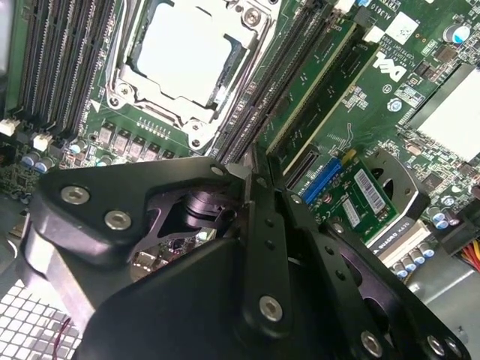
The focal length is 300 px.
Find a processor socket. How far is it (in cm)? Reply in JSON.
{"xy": [192, 55], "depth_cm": 16.0}
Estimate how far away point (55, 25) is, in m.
0.160
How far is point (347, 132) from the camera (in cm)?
18.7
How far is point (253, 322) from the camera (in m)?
0.060
